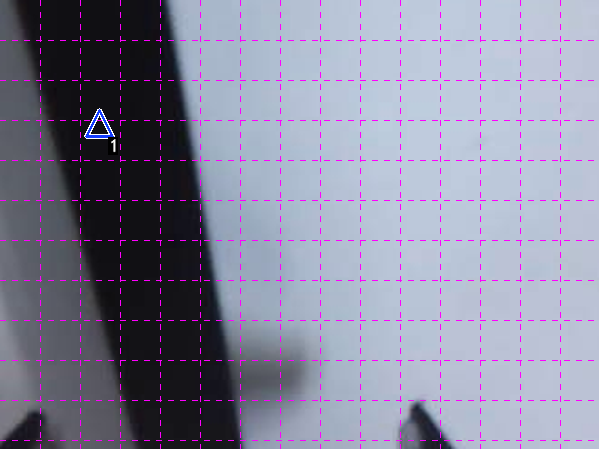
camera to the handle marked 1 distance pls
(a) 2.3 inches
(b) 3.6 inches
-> b
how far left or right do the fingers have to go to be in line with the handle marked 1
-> 0.5 inches left
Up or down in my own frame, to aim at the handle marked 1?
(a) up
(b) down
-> a
